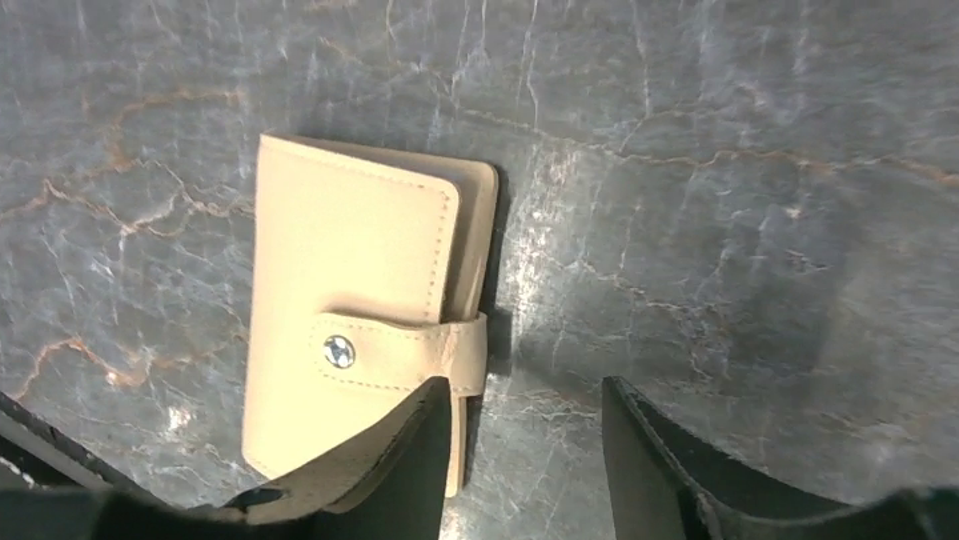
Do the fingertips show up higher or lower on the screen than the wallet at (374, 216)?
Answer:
The fingertips are lower in the image.
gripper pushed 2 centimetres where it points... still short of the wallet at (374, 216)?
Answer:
Yes.
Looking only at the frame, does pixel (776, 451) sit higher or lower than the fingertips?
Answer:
In the frame, pixel (776, 451) appears lower than the fingertips.
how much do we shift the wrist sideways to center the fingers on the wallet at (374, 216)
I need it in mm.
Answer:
That's 41 millimetres left.
